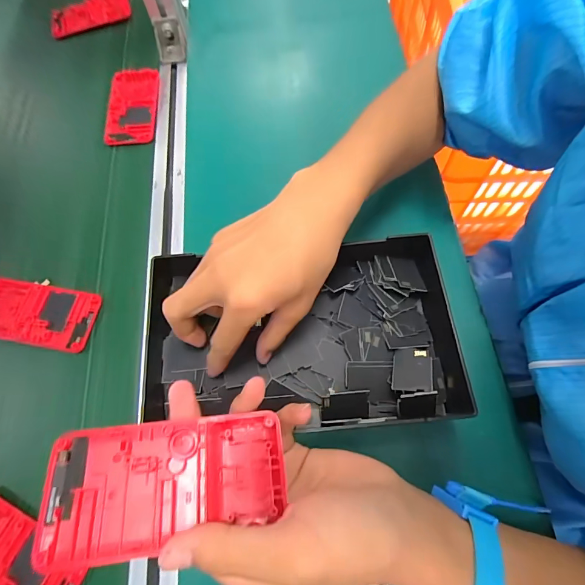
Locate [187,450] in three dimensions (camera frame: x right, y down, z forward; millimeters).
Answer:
(-58, 87, 198)

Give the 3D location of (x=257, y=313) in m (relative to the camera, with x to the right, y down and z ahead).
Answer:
(-0.024, 0.014, 0.244)

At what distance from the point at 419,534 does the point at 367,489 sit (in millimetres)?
32

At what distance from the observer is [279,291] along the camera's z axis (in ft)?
0.805

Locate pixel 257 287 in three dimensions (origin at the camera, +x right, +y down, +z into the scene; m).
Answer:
(-0.024, -0.003, 0.241)

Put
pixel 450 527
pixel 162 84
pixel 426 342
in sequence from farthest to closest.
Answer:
pixel 162 84
pixel 426 342
pixel 450 527

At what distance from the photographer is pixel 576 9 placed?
0.699 ft

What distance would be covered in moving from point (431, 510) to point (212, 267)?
0.202m

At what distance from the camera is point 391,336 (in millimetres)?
319

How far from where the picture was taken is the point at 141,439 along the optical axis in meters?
0.197

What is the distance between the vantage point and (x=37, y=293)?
0.372 metres

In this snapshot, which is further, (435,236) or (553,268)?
(435,236)

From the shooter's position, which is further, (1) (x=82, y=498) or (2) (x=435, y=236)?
(2) (x=435, y=236)

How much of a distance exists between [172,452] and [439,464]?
0.229m

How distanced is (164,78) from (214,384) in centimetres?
43.0

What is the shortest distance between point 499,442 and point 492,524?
0.119 m

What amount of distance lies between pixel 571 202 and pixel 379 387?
7.55 inches

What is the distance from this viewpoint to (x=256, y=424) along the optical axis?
208 millimetres

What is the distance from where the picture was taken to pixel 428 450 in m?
0.312

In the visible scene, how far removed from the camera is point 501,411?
1.067ft

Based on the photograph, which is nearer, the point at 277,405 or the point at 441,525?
the point at 441,525

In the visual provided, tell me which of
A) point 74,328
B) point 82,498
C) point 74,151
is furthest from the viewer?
point 74,151

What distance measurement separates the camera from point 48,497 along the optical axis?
182 mm
